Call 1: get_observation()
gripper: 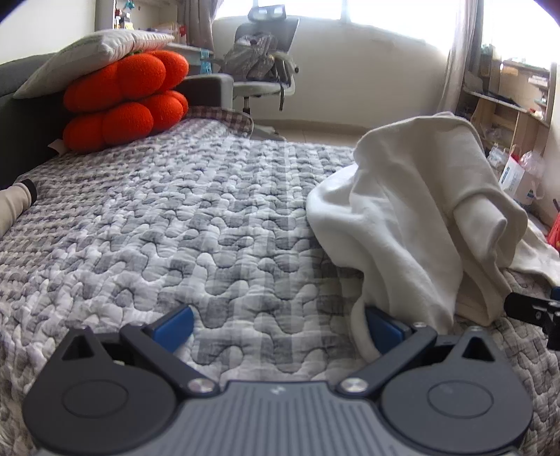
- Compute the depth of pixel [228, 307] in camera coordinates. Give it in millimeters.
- 149 millimeters
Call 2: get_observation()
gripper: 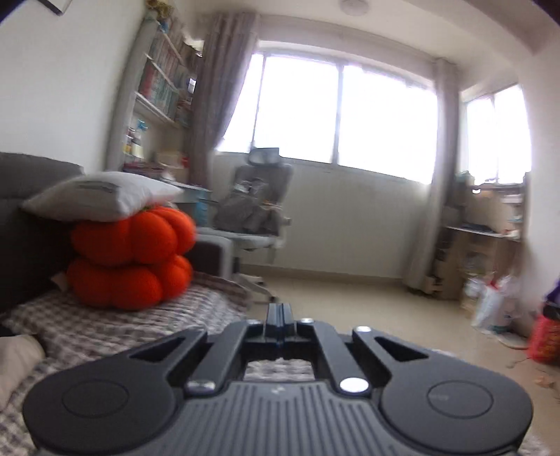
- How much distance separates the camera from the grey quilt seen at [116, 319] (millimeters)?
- 480 millimeters
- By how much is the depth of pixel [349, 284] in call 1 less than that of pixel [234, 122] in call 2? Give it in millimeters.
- 2000 millimeters
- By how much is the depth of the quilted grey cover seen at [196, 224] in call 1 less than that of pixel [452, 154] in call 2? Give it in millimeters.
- 1857 millimeters
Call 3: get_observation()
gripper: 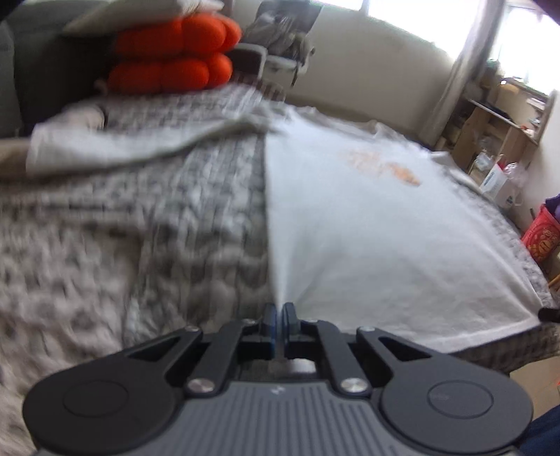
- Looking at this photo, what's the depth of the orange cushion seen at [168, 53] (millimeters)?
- 468 millimeters
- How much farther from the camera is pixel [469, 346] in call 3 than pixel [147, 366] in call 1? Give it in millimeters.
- 89 millimeters
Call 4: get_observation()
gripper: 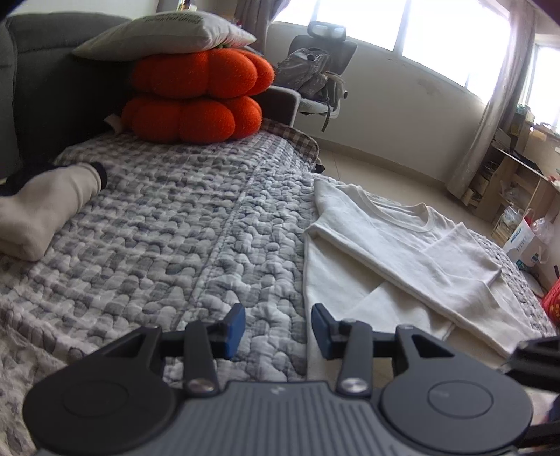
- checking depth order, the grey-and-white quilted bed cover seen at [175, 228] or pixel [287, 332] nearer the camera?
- pixel [287, 332]
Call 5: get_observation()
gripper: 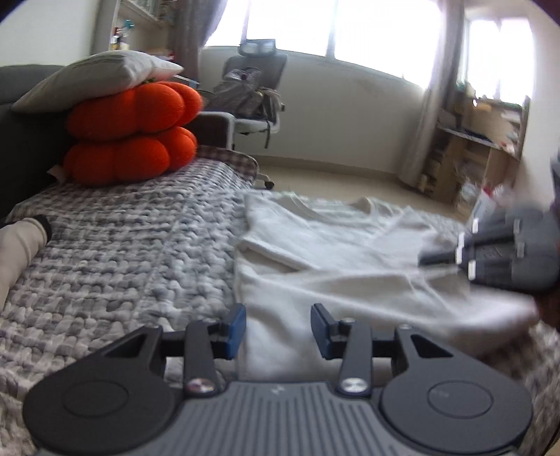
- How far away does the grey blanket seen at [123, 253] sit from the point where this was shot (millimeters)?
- 284 millimeters
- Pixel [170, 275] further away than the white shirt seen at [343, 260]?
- no
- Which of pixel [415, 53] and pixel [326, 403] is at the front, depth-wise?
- pixel [326, 403]
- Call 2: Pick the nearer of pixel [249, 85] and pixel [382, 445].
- pixel [382, 445]
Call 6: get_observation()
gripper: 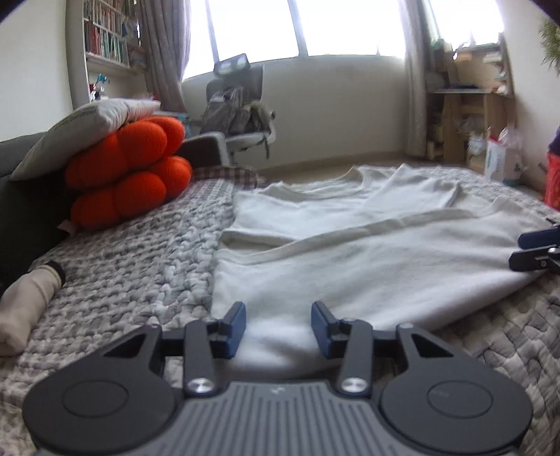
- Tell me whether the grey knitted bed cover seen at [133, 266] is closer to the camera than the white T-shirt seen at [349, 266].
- no
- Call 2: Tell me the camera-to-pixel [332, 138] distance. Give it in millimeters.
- 2240 millimeters
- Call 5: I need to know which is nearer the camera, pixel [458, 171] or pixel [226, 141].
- pixel [226, 141]
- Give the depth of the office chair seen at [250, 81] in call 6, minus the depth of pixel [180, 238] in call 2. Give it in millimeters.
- 883 millimeters
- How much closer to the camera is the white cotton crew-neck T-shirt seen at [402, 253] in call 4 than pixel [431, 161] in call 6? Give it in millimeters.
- 1776 millimeters
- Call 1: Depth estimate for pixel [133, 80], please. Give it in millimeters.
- 436 millimeters
